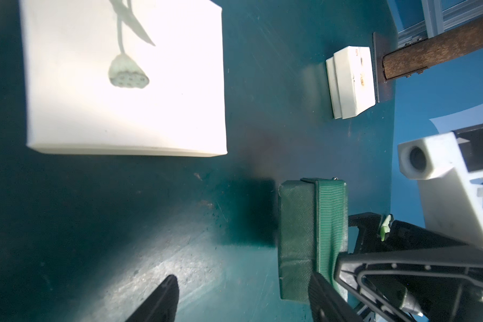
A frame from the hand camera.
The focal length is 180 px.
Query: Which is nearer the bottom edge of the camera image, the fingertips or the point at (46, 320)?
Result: the point at (46, 320)
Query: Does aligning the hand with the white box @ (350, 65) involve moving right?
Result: yes
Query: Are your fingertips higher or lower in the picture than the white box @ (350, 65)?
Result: lower
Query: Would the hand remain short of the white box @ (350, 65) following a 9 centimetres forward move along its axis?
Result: yes
